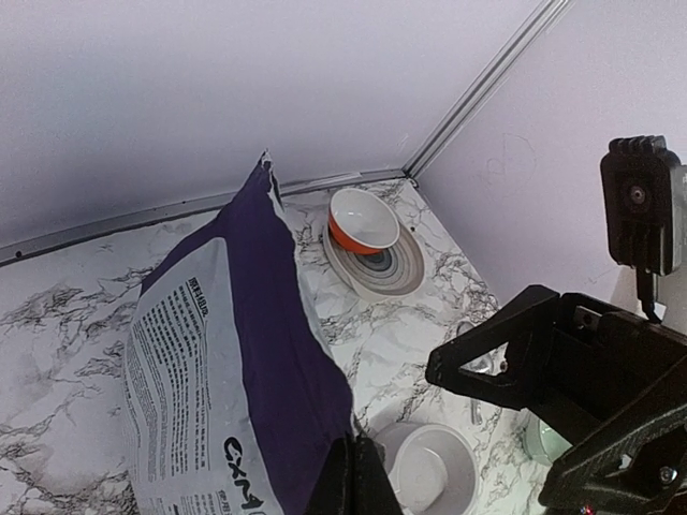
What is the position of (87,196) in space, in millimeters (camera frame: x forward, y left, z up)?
(368, 330, 85)

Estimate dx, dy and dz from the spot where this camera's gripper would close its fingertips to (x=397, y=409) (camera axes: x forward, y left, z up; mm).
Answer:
(370, -63, -143)

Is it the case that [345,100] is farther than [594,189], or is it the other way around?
[594,189]

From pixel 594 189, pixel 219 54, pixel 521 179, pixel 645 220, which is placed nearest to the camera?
pixel 645 220

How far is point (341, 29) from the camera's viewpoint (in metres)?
0.39

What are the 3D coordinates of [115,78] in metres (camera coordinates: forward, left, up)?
(0.275, 0.233, 0.184)

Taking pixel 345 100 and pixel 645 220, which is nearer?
pixel 645 220

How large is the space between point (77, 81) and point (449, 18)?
509 millimetres

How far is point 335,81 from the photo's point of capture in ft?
1.54

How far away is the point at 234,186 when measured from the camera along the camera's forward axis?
1.786 feet

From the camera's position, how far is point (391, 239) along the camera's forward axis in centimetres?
55.0

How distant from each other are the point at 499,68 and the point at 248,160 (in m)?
0.53

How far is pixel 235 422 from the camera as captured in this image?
122 mm

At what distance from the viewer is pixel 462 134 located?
748mm

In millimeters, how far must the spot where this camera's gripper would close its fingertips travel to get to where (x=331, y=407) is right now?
15

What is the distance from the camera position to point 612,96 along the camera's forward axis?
49.9cm

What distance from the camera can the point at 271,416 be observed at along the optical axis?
11.0cm

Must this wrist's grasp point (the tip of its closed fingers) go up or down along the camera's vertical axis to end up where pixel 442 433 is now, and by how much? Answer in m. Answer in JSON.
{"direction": "down", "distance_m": 0.163}

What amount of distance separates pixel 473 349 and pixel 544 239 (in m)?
0.65

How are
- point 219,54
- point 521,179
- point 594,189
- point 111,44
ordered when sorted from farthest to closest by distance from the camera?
point 521,179
point 594,189
point 219,54
point 111,44

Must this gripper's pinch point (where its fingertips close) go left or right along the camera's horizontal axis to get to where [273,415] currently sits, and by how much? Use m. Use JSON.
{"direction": "left", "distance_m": 0.026}

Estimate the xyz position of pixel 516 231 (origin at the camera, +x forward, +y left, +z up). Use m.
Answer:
(0.720, -0.357, 0.072)

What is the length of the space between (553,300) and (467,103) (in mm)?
663

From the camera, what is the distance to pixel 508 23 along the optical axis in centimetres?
53.1

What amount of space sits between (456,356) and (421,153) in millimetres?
738

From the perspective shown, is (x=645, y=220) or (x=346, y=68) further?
(x=346, y=68)

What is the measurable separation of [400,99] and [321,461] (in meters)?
0.62
